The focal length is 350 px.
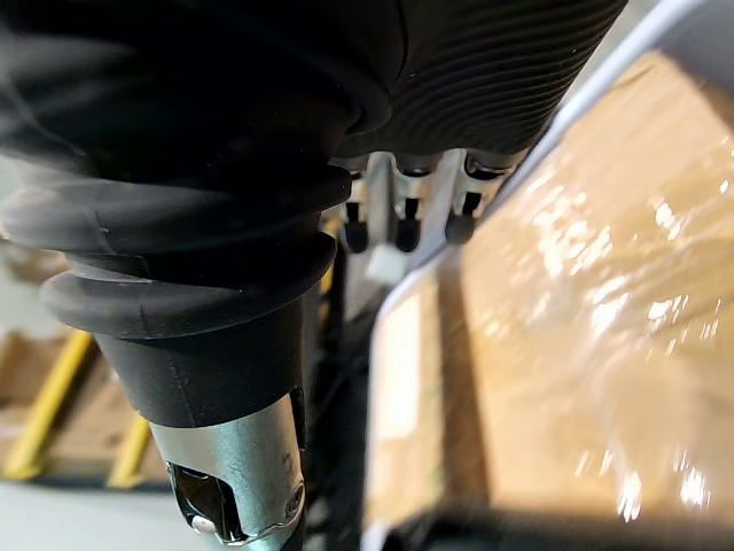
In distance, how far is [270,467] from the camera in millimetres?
85

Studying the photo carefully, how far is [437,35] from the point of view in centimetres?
6.0

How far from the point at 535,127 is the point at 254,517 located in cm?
12.4

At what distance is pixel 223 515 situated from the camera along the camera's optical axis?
0.085 m

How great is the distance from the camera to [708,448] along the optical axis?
0.311 ft

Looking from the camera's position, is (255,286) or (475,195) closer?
(255,286)

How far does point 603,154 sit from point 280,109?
166 mm

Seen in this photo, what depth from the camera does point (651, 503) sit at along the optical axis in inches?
3.91

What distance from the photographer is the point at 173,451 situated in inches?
3.08

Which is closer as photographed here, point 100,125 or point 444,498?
point 100,125

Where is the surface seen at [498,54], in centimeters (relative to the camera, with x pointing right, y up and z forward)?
(2.7, 4.5, 6.6)

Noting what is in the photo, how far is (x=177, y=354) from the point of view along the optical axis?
0.067 metres

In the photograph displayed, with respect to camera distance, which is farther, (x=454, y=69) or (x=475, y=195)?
(x=475, y=195)

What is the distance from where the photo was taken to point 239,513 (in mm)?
86

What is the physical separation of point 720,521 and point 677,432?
0.024m

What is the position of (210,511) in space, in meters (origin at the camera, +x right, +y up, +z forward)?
(-0.036, -0.054, 0.084)

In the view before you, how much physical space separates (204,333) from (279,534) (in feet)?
0.214
